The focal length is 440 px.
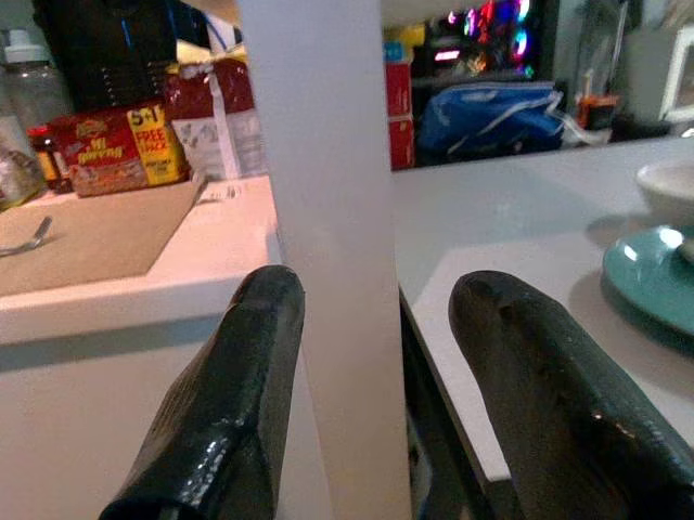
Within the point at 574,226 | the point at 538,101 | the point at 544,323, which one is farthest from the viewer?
the point at 538,101

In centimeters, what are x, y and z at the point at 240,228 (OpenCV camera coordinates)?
(-11.2, -2.9, 46.2)

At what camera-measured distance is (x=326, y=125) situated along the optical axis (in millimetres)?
309

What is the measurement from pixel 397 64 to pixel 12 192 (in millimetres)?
723

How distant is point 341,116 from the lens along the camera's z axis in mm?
307

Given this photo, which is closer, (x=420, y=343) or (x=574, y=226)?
(x=420, y=343)

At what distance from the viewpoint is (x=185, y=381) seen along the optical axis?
6.3cm

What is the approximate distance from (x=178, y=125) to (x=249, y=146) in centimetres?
10.8

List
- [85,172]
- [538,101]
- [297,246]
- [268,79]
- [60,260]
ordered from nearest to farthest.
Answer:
[268,79], [297,246], [60,260], [85,172], [538,101]

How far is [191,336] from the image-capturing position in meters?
0.389

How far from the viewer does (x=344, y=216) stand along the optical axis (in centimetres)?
33.9

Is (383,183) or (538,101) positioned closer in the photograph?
(383,183)

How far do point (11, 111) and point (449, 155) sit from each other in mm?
832

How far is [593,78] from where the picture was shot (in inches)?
40.41

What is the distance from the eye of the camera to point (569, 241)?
513 millimetres

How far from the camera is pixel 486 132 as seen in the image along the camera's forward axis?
0.931 m

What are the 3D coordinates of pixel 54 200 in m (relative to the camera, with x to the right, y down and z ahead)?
(-0.466, -0.087, 0.695)

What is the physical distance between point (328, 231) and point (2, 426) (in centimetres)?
37.4

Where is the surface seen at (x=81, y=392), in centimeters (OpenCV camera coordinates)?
(-24.9, 13.0, 41.0)

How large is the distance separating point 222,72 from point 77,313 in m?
0.402

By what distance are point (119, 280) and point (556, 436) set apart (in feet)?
1.280

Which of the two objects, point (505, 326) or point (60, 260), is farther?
point (60, 260)

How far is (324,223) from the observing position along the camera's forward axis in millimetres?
341
